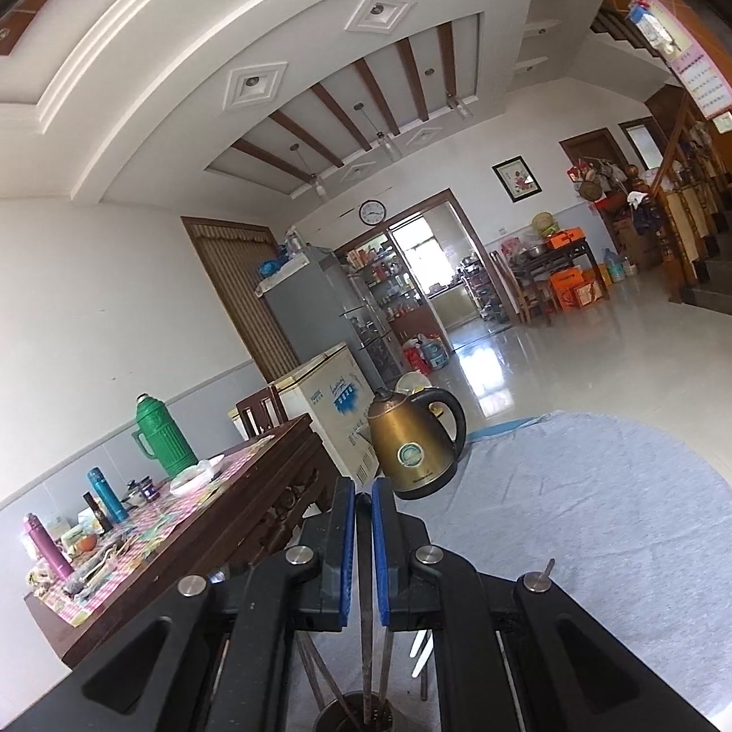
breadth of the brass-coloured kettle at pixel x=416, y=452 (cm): 20.6
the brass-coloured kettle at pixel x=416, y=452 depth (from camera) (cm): 67.9
